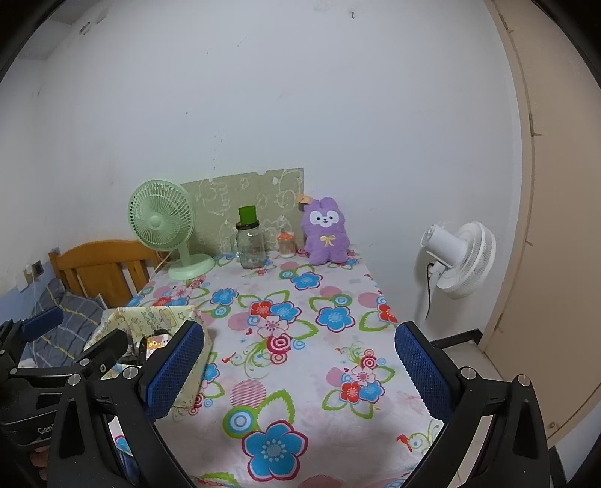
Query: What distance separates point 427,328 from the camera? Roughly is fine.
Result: About 1.04 metres
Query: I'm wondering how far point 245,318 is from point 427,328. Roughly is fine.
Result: About 1.00 metres
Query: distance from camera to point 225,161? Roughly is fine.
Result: About 0.71 metres
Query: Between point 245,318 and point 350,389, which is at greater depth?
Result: Point 245,318
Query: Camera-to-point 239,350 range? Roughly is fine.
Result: About 0.40 metres
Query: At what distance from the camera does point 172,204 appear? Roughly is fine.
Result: About 0.55 metres
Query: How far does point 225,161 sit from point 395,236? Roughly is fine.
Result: About 0.67 metres
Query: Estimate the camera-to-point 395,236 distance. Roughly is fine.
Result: About 0.83 metres
